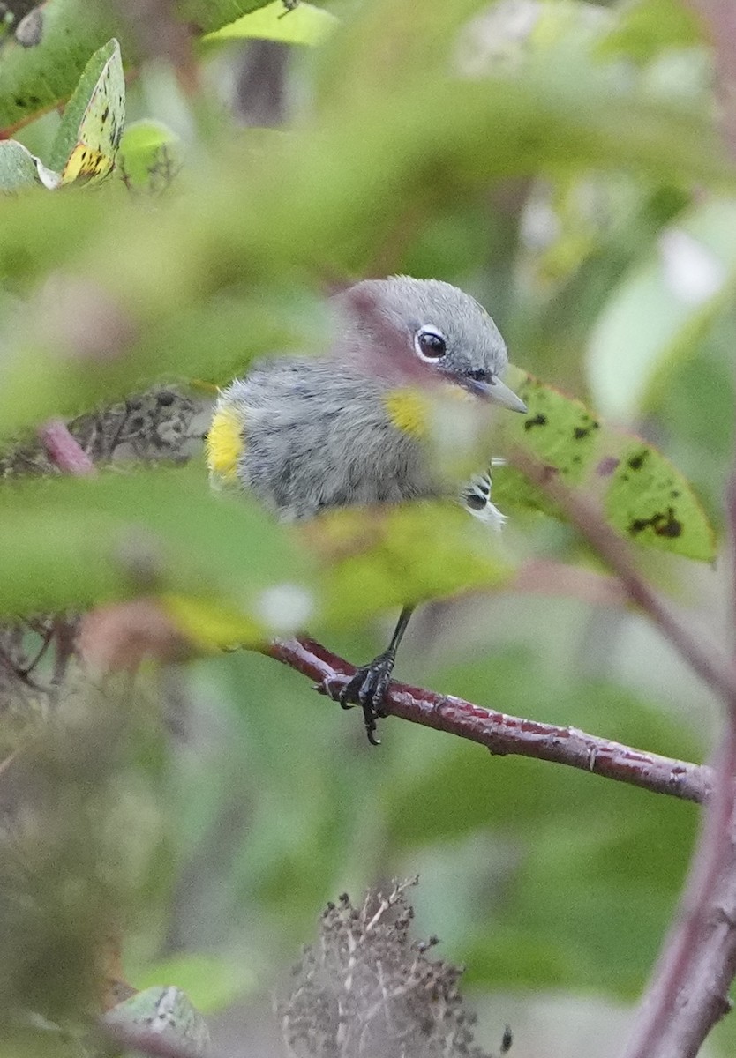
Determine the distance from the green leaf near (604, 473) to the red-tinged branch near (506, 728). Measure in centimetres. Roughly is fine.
Approximately 5 centimetres.
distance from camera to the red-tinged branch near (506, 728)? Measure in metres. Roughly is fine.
It's about 0.38 metres away.
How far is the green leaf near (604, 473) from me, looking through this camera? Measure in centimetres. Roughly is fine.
37 centimetres.
